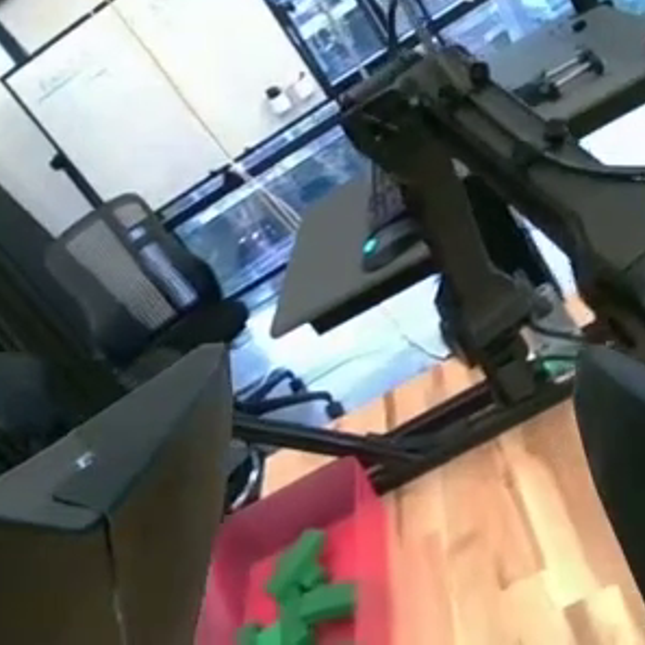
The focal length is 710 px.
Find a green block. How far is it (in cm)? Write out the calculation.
Position in the image: (298, 561)
Endpoints: (272, 595), (324, 532)
Span in the image = sqrt((324 - 272)**2 + (595 - 532)**2) = 82 px
True span ~ 7.7 cm
Depth = focal length * true span / span in the image = 710 * 7.7 / 82 = 66.7 cm
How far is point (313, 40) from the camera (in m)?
3.243
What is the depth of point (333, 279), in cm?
120.4
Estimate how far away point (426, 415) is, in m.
0.801
